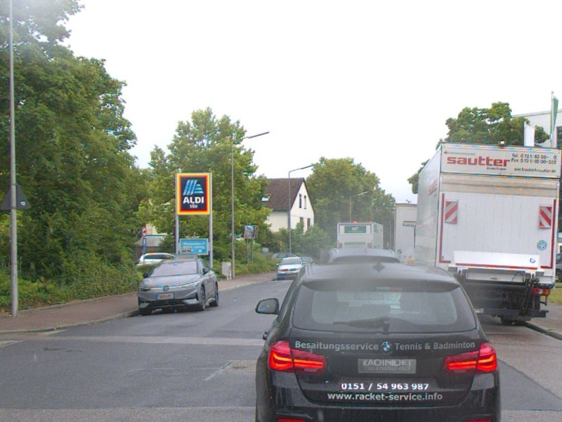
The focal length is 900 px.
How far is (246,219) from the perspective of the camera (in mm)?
67201

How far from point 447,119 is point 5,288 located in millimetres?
55672

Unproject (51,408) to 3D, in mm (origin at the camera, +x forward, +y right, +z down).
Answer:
(9345, -2319, 1910)

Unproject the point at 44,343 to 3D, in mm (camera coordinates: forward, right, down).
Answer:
(16627, -4242, 2284)

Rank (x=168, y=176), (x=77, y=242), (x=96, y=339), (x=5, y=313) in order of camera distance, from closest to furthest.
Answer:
(x=96, y=339), (x=5, y=313), (x=77, y=242), (x=168, y=176)

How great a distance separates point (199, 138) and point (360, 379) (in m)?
62.2

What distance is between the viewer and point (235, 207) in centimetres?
6683

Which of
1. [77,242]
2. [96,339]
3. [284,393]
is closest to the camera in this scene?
[284,393]

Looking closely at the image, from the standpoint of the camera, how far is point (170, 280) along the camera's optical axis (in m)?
26.4

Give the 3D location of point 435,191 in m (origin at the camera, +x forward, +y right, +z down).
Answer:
(19.13, 3.30, -0.41)

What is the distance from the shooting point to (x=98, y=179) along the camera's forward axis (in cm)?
3410

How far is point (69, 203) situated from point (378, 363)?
26.4 meters

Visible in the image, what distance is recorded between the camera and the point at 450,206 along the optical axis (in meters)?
18.8

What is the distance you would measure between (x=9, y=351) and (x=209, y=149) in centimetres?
5232

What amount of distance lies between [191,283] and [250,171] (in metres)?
41.9

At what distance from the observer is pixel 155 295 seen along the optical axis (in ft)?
85.5

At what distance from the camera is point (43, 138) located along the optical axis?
2517 cm

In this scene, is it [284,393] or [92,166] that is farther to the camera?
[92,166]

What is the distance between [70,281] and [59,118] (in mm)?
4918

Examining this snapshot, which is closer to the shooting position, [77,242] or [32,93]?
[32,93]

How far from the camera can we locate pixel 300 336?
5764mm

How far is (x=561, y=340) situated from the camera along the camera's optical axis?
1697 centimetres

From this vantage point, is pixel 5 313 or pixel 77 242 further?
pixel 77 242
